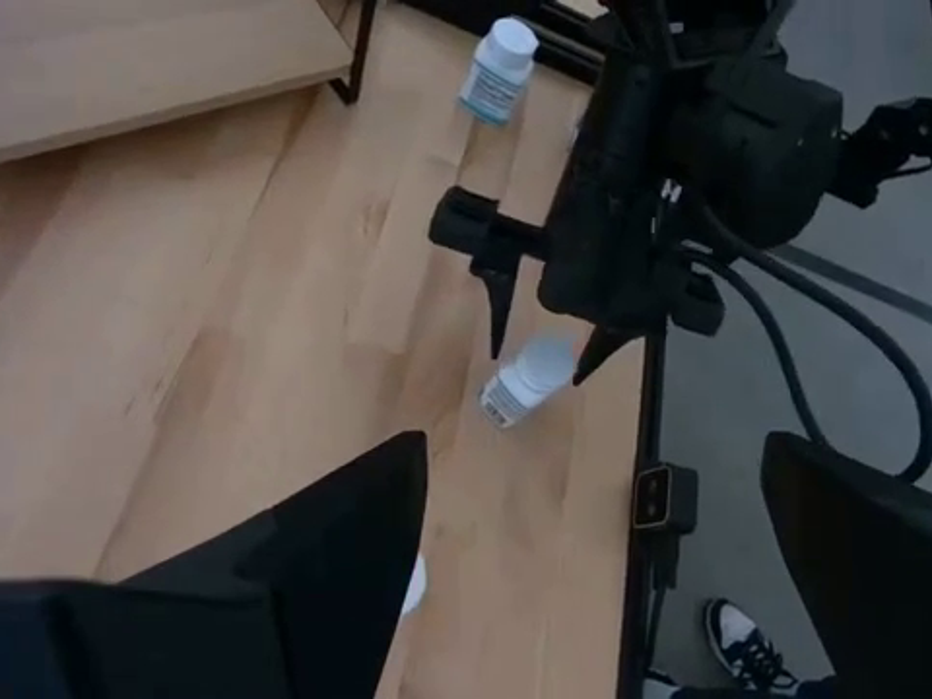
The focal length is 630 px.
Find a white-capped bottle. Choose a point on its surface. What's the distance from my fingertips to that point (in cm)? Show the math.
Where the fingertips would meet: at (604, 465), depth ~ 11.0 cm
White-capped bottle: at (499, 70), depth ~ 54.0 cm
Ahead = object depth - fingertip depth = 54.0 - 11.0 = 43.0 cm
Right of the fingertips ~ -5.0 cm
Down from the fingertips ~ -26.5 cm
Distance = sqrt(ahead**2 + right**2 + down**2) = sqrt(43.0**2 + (-5.0)**2 + (-26.5)**2) = 50.8 cm
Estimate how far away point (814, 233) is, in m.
2.097
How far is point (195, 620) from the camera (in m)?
0.047
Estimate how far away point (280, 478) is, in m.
0.409
